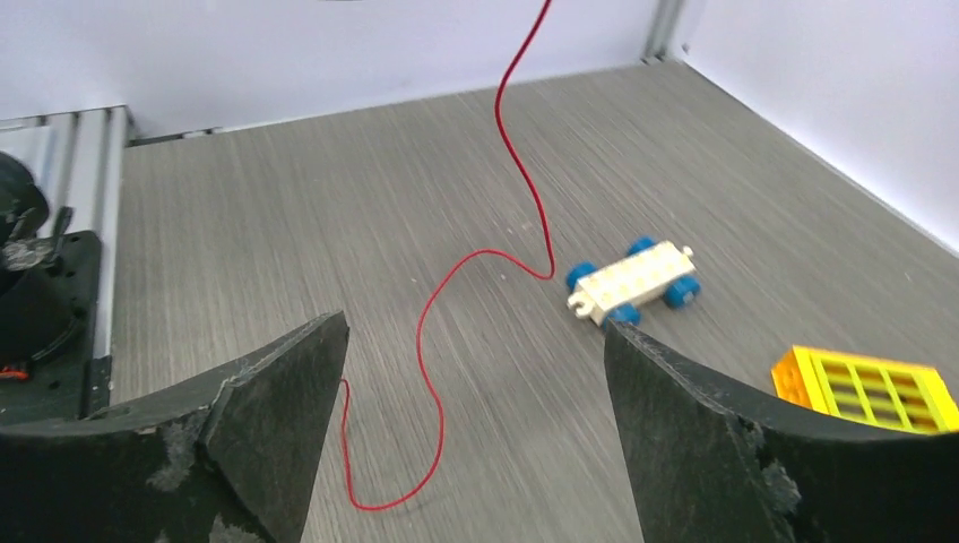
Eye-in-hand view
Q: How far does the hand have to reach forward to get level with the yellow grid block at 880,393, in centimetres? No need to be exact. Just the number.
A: 6
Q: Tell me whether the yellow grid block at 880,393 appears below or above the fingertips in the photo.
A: below
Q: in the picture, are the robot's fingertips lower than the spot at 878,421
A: no
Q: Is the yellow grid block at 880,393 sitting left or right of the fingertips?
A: right
